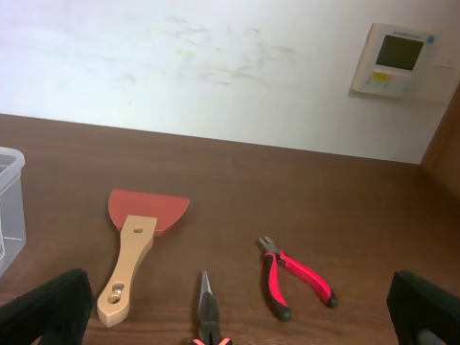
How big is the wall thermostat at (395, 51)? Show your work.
True size ≈ 12.4 cm
Endpoints: (385, 94), (402, 28)
Apparent size = √((402 − 385)² + (94 − 28)²) = 68 px
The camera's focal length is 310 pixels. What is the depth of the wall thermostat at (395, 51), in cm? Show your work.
Distance = focal length × true size / apparent size = 310 × 12.4 / 68 = 56.5 cm
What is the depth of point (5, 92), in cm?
55.3
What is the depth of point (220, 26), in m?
0.539
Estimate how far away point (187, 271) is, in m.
0.322
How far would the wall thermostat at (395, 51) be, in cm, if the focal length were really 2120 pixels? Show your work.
Distance = focal length × true size / apparent size = 2120 × 12.4 / 68 = 386.6 cm
